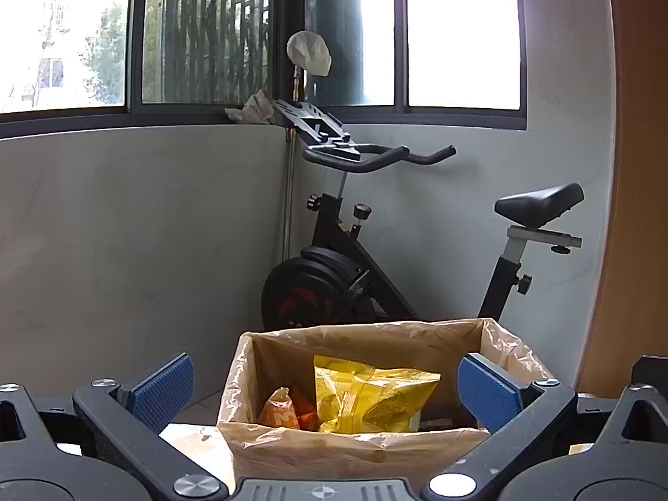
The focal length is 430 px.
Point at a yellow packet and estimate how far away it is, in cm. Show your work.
Pixel: (360, 398)
Edge pixels: (316, 392), (421, 408)
Size in the image = sqrt((421 - 316)^2 + (408 - 392)^2) = 106 px
True size ≈ 10.4 cm
Distance from the camera = focal length * true size / size in the image = 430 * 10.4 / 106 = 42.2 cm
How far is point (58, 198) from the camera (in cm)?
96.4
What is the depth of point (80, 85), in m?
1.10
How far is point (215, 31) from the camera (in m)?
1.58
